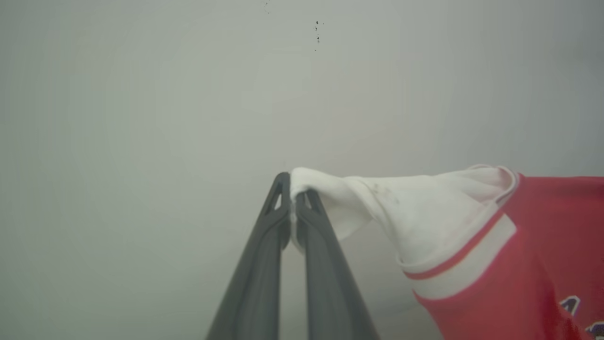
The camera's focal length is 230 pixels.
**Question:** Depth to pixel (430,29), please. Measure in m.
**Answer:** around 0.446 m

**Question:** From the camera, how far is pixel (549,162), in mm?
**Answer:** around 527 mm

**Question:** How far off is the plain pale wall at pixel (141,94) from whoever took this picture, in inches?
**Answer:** around 14.8 in

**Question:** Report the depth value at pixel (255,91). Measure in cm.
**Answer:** around 41.0 cm

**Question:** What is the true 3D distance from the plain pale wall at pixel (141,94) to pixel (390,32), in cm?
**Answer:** around 45.8 cm

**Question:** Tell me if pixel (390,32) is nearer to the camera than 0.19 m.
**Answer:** no

